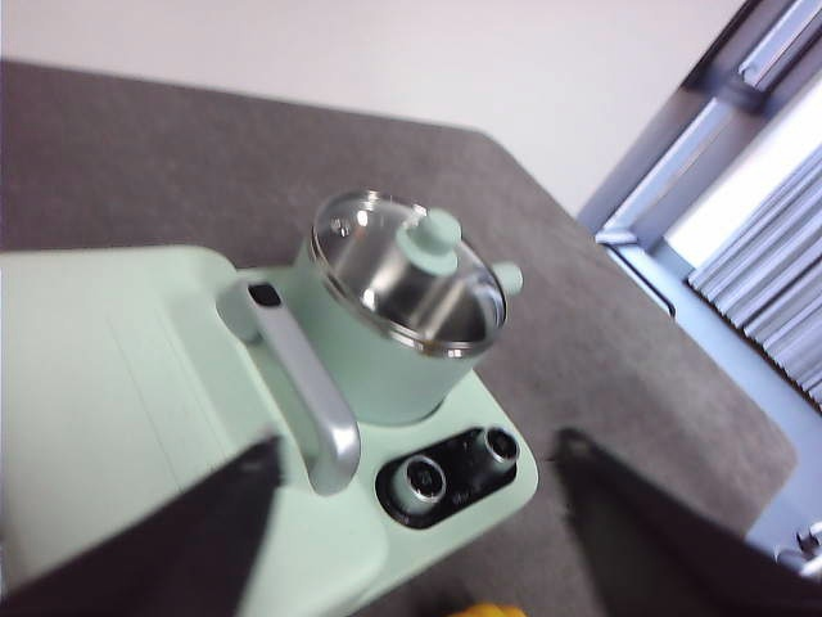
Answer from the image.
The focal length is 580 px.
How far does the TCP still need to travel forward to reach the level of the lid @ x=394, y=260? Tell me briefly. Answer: Close to 26.4 centimeters.
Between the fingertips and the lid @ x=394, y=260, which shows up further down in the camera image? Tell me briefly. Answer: The fingertips are further down in the camera image.
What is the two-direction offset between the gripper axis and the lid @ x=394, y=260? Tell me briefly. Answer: Shift 1.8 centimeters to the left and 3.3 centimeters down.
